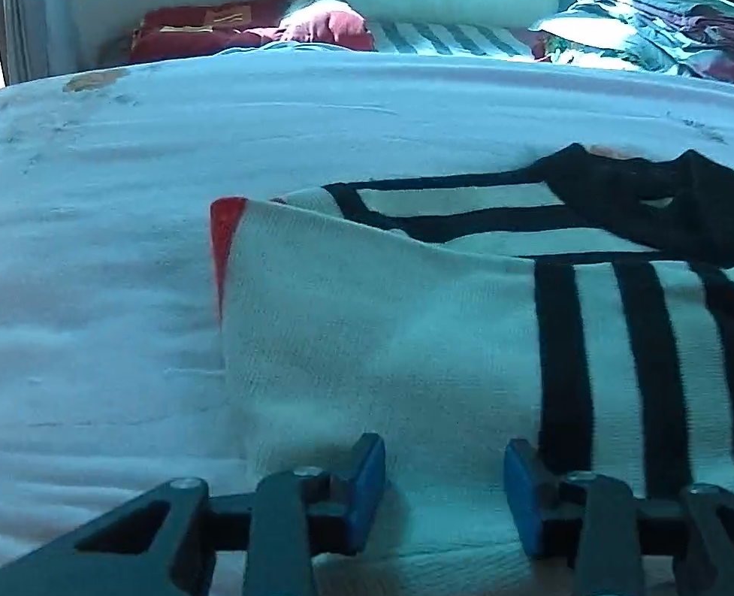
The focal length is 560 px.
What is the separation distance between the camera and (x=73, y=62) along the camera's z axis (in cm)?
151.5

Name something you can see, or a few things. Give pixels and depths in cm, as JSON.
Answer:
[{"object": "striped sweater", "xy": [460, 327], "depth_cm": 19.6}, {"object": "bed", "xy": [46, 276], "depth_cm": 23.8}]

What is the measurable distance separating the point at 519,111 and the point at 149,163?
0.259m

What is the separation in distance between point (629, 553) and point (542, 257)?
19.8 cm

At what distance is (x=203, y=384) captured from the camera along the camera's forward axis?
0.649 ft

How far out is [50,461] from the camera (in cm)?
16.7

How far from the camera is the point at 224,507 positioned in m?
0.095

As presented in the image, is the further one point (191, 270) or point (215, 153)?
point (215, 153)

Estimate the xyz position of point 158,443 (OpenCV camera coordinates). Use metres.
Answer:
(-0.072, 0.048, 0.177)

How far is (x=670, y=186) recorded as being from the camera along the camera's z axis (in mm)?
305

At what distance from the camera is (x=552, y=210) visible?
0.279 metres

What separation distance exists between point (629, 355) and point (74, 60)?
1878 millimetres

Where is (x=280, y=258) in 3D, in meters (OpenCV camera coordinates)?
(-0.033, -0.015, 0.210)

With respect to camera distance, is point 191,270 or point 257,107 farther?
point 257,107

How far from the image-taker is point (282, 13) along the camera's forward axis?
1406mm

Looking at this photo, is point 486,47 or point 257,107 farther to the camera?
point 486,47

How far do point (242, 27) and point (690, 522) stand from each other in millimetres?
1519

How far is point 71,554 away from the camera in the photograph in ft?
0.223
